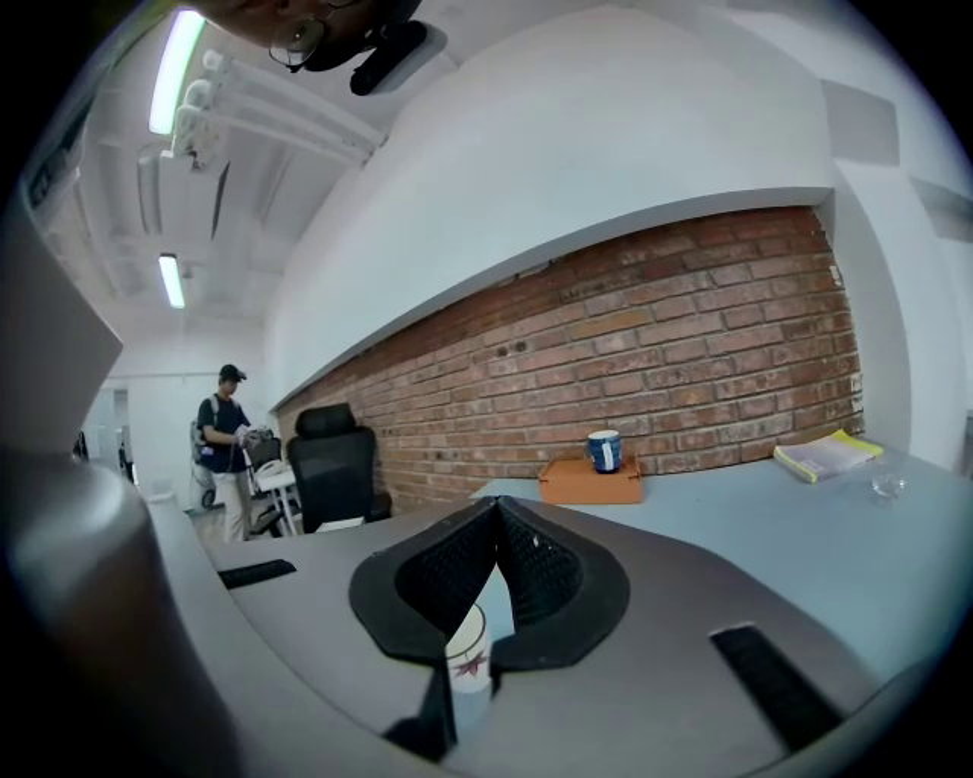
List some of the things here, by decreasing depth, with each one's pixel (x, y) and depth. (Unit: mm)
black office chair: [332, 458]; 1089 mm
orange box: [575, 480]; 500 mm
blue mug: [604, 445]; 472 mm

